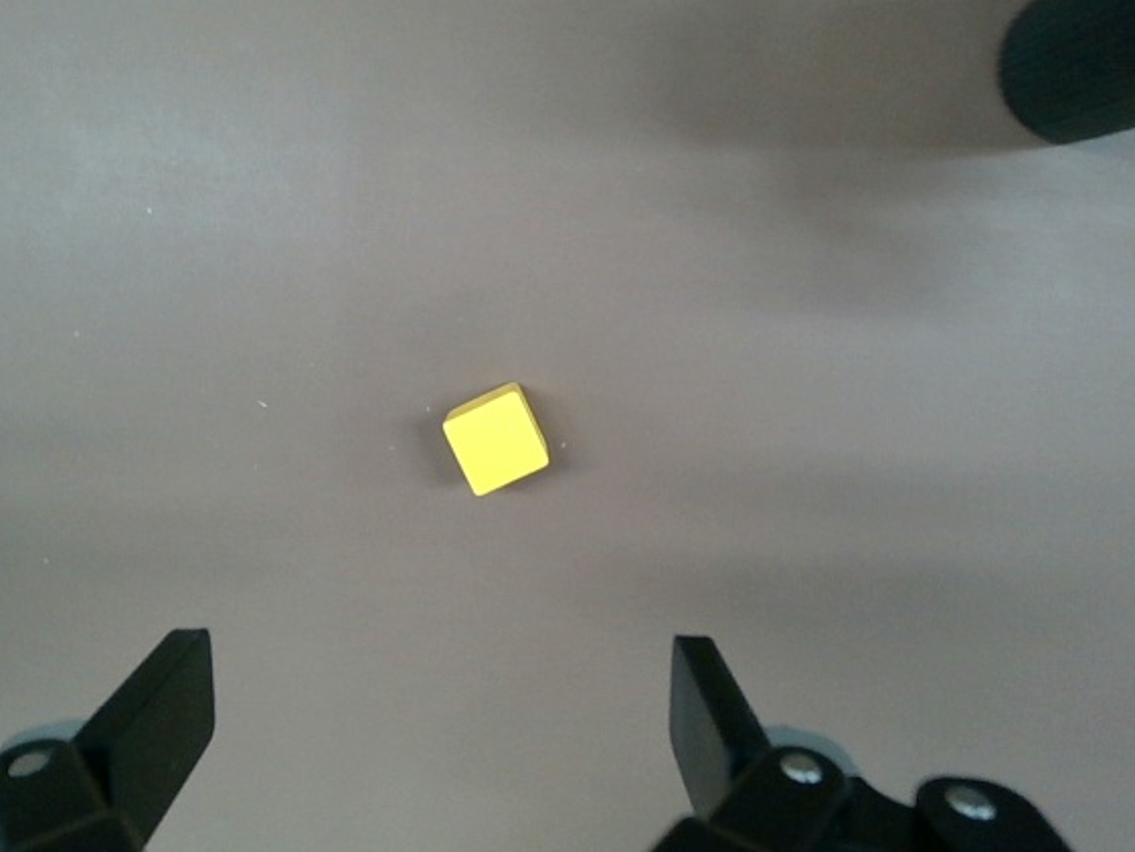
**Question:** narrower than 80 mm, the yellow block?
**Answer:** yes

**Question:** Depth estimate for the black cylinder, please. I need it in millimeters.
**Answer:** 411

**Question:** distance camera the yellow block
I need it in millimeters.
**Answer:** 468

